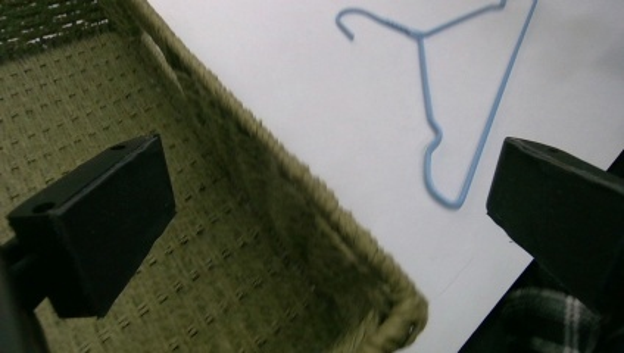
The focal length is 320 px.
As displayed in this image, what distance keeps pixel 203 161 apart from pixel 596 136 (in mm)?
360

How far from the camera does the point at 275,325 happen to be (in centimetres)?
18.8

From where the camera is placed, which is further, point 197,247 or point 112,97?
point 112,97

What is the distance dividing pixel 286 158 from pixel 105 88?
0.835 ft

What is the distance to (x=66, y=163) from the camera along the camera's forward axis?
234mm

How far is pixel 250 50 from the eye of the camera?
12.85 inches

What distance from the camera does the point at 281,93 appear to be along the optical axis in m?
0.30

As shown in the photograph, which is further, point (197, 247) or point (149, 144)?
point (197, 247)

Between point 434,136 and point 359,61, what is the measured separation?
0.374 ft

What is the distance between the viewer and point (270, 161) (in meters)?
0.12

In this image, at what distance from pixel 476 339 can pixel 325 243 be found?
6.91 inches

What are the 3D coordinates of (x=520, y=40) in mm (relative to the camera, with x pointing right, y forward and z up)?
(249, 380, 164)

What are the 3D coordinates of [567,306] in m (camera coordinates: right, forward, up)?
(0.189, 0.235, -0.096)

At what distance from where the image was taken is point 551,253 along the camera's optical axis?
69 mm

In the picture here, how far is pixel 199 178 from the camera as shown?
0.777ft

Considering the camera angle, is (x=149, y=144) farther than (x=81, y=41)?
No

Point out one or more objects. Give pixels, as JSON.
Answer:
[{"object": "hanger", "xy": [420, 36]}]

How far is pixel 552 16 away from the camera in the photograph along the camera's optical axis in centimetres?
41.6
